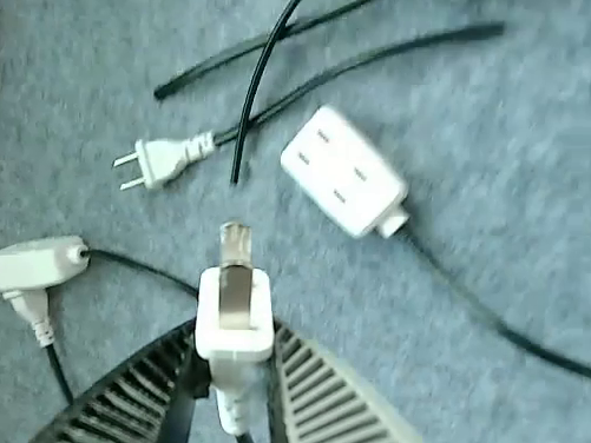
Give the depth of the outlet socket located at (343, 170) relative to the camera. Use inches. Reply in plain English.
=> The outlet socket located at (343, 170) sits 8.5 inches from the camera.
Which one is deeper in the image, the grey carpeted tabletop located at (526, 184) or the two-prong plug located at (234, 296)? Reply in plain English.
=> When the two-prong plug located at (234, 296) and the grey carpeted tabletop located at (526, 184) are compared by camera distance, the farther is the grey carpeted tabletop.
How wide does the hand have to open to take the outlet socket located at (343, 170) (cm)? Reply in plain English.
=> From the image, the width of the outlet socket located at (343, 170) is estimated at 3.2 centimeters.
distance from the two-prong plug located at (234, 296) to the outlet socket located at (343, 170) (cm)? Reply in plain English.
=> The actual distance between the two-prong plug located at (234, 296) and the outlet socket located at (343, 170) is close to 11.3 centimeters.
